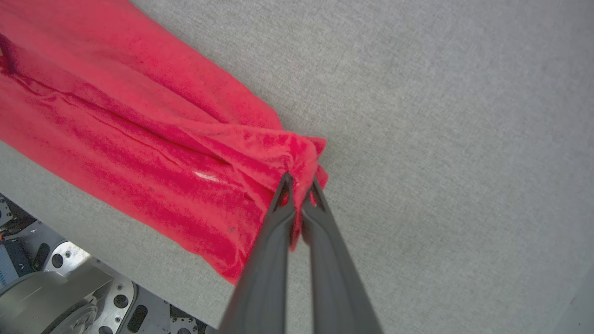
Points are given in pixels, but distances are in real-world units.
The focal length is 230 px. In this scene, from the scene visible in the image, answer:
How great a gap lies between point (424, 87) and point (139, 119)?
0.230 m

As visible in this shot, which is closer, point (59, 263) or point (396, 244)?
point (396, 244)

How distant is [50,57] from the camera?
0.542 feet

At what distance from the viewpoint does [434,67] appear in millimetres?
186

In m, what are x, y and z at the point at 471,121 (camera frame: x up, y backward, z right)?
(0.036, -0.188, 0.148)

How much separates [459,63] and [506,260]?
177 millimetres

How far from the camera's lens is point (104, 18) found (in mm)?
173

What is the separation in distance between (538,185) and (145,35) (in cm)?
35.4

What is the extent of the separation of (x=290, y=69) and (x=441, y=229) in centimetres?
18.3

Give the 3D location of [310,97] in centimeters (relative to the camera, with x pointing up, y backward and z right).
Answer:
(5.3, -18.2, 1.2)

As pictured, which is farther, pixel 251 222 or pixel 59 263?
pixel 59 263

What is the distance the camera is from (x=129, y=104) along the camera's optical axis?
16.7cm

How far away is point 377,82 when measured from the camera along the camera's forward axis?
18.4cm

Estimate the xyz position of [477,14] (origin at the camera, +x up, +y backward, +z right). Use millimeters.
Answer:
(130, -190, 158)

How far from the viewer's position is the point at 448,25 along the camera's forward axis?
188 mm

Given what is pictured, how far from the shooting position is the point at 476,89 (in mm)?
188

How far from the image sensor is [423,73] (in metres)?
0.186

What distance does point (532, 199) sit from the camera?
0.193 m

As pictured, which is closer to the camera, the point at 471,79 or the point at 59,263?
the point at 471,79

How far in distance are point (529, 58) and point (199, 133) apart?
0.288 meters

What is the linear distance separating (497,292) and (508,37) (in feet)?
0.743
